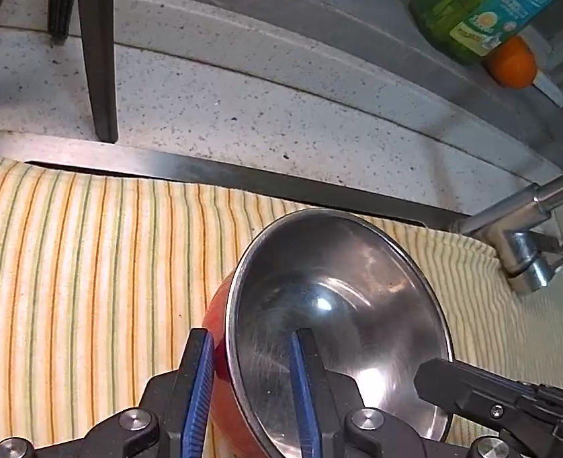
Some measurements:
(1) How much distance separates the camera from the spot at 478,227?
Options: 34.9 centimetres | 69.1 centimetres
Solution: 34.9 centimetres
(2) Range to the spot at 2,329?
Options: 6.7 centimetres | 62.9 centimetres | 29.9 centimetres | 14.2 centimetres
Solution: 14.2 centimetres
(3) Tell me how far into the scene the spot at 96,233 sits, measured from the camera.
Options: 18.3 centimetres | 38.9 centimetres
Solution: 18.3 centimetres
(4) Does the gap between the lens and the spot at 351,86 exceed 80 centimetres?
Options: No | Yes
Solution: No
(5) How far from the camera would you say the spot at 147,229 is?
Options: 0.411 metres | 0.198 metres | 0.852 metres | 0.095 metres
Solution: 0.198 metres
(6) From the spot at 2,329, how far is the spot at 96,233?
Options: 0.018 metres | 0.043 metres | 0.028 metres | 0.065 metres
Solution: 0.065 metres
